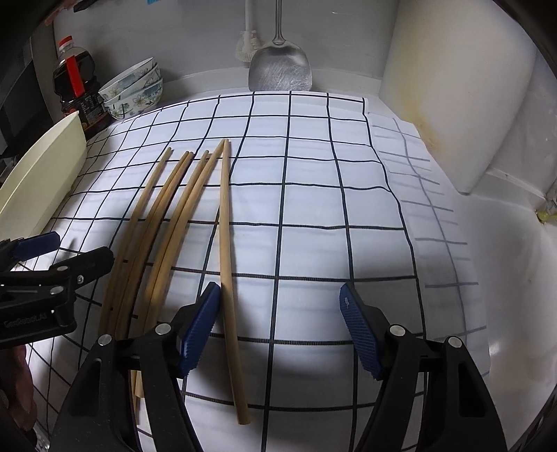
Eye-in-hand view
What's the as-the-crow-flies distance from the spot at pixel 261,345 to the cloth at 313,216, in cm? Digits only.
9.5
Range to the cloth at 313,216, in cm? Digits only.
15.4
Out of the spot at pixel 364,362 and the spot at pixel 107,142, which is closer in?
spot at pixel 364,362
